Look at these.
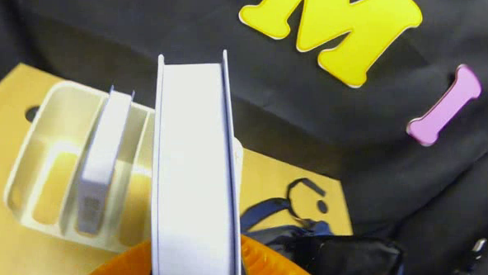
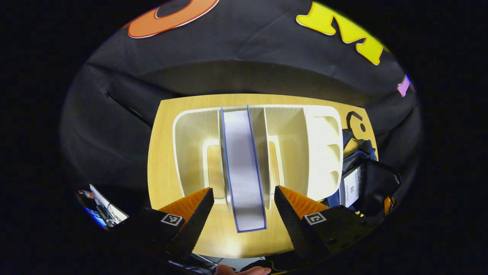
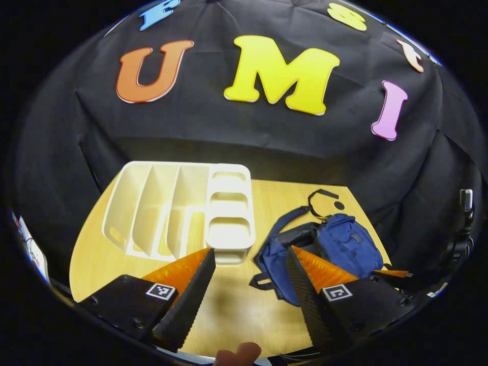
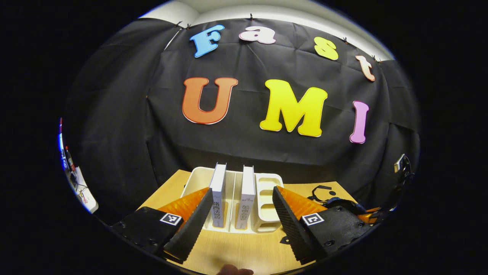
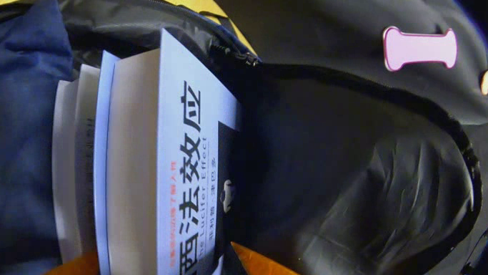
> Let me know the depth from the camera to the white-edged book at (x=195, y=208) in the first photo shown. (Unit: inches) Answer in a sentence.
The camera depth at the white-edged book at (x=195, y=208) in the first photo shown is 4 inches.
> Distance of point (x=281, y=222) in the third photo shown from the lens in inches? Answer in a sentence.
The distance from the camera to point (x=281, y=222) in the third photo shown is 19 inches.
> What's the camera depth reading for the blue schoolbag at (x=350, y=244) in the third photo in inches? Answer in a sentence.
In camera coordinates, the blue schoolbag at (x=350, y=244) in the third photo has a depth of 14 inches.
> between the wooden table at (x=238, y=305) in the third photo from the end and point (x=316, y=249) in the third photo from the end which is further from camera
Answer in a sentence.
Of the two, the wooden table at (x=238, y=305) in the third photo from the end and point (x=316, y=249) in the third photo from the end, the farther is point (x=316, y=249) in the third photo from the end.
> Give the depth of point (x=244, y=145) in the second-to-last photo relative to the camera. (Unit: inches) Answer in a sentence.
Seen from the camera, point (x=244, y=145) in the second-to-last photo lies at a depth of 24 inches.
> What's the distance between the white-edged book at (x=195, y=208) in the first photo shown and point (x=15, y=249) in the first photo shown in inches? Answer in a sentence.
The estimated distance from point (x=15, y=249) in the first photo shown to the white-edged book at (x=195, y=208) in the first photo shown is 16 inches.
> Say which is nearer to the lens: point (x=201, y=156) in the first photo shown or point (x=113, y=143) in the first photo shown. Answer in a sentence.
In the depth comparison of point (x=201, y=156) in the first photo shown and point (x=113, y=143) in the first photo shown, the closer one is point (x=201, y=156) in the first photo shown.
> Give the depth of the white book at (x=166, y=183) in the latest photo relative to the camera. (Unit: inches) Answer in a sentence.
The white book at (x=166, y=183) in the latest photo appears at a camera distance of 3 inches.
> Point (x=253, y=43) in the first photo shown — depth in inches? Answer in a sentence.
The range from the camera to point (x=253, y=43) in the first photo shown is 20 inches.
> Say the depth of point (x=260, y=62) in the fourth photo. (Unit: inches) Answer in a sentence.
Along the camera's viewing axis, point (x=260, y=62) in the fourth photo is 19 inches out.
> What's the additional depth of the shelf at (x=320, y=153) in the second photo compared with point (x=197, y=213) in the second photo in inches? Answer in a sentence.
With point (x=197, y=213) in the second photo set to zero depth, the shelf at (x=320, y=153) in the second photo sits at 5 inches.
